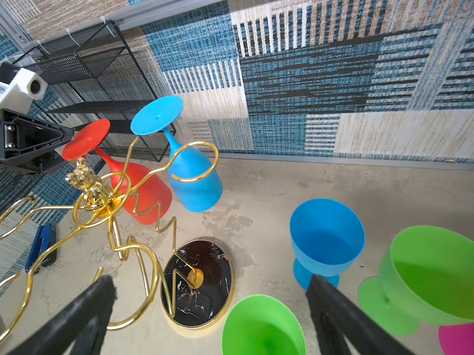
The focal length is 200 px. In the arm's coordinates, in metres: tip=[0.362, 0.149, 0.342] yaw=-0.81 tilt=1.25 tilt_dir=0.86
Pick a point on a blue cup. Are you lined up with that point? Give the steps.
Blue cup: at (326, 236)
Spot straight below the gripper: (270, 354)
Gap right in the image ≈ 0.117 m
Gap up in the image ≈ 0.117 m
Image right, in the arm's axes = (cos(yaw), sin(yaw)) = (cos(-0.81), sin(-0.81)) = (0.689, -0.724)
Image up, in the arm's axes = (-sin(yaw), cos(yaw)) = (0.724, 0.689)
Move = gap right * image right + gap up * image up = 0.117 * (0.689, -0.724) + 0.117 * (0.724, 0.689) = (0.165, -0.004) m
New position = tip + move = (0.362, 0.149) + (0.165, -0.004) = (0.527, 0.145) m
Distance to move = sqrt(0.165^2 + (-0.004)^2) = 0.165 m
Lined up (within 0.02 m)? 0.165 >= 0.02, so no
